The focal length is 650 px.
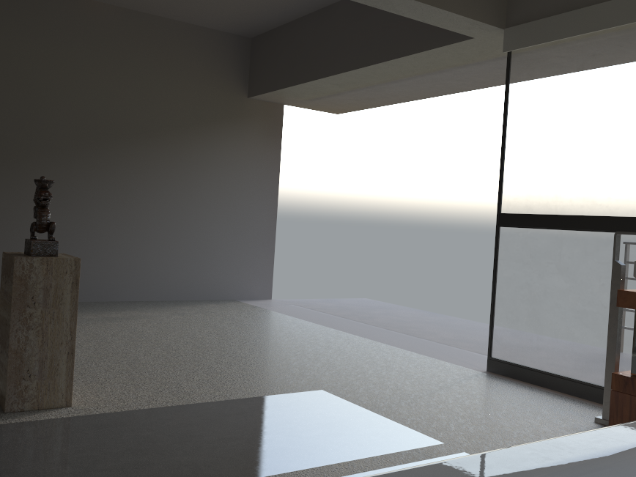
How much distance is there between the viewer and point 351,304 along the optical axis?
25.4 feet

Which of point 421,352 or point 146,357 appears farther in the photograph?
point 421,352

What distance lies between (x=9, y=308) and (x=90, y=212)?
3715 mm

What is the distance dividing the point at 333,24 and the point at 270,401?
12.8ft

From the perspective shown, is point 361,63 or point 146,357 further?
point 361,63

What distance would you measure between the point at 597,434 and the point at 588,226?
2.68 m

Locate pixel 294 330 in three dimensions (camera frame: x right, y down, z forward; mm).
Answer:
(-200, 793, 5597)

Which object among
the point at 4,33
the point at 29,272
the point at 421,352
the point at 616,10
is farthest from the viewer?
the point at 4,33

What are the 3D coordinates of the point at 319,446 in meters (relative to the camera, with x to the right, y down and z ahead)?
(0.00, 0.87, 2.74)

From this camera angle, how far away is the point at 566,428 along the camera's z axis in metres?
3.26

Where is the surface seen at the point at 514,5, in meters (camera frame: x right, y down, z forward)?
(1.31, -1.55, 4.31)

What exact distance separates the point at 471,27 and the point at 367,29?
144 centimetres

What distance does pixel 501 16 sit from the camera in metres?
4.34

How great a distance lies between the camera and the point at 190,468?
2.40 meters

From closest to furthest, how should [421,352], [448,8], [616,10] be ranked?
[616,10], [448,8], [421,352]

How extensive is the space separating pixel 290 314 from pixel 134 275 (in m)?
1.70

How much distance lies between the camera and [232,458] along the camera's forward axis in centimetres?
253

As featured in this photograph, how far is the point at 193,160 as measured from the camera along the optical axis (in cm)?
706

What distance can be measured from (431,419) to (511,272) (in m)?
4.21

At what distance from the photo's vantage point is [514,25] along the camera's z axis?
431cm

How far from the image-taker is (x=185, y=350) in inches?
176

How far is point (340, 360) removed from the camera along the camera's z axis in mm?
4485

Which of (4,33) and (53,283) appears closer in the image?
(53,283)
